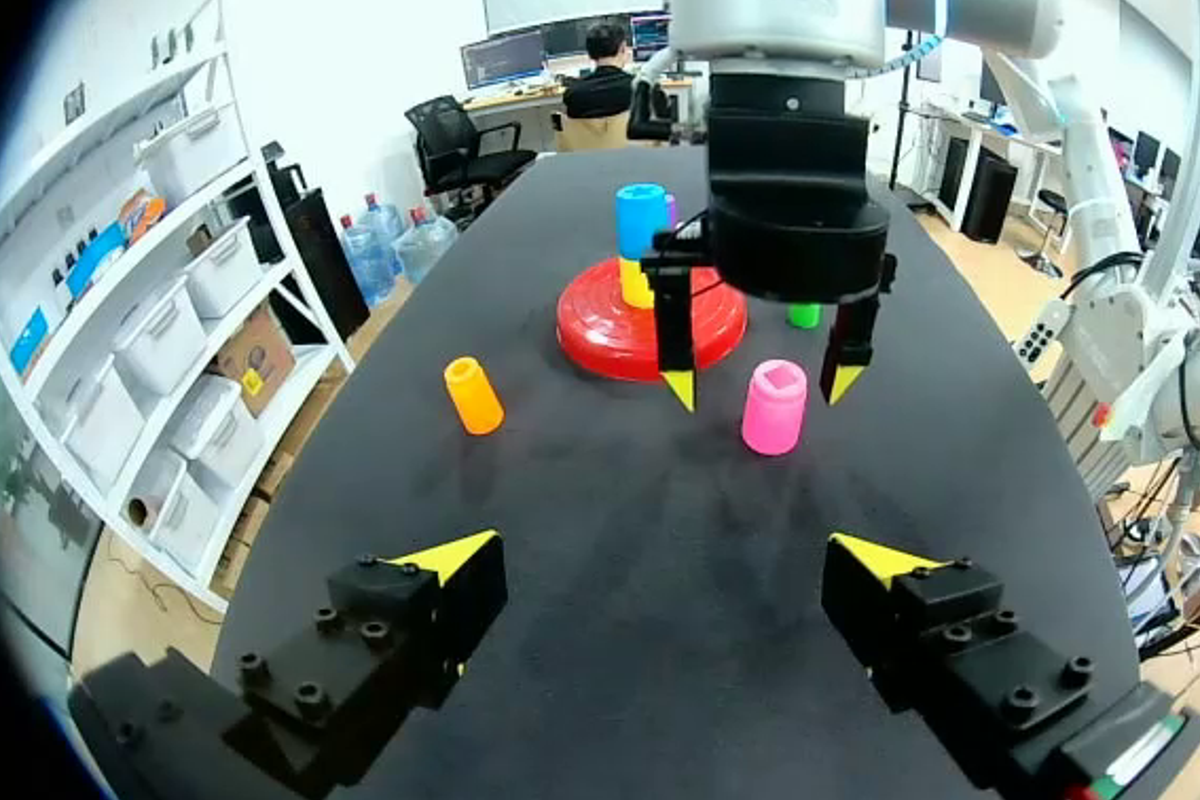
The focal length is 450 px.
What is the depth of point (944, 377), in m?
0.332
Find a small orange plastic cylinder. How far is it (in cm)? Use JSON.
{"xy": [464, 377], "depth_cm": 29.1}
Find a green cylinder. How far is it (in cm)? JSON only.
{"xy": [803, 316], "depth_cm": 38.2}
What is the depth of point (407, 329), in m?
0.430
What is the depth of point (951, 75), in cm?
218.8
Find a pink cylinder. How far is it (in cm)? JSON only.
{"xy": [775, 405], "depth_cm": 26.4}
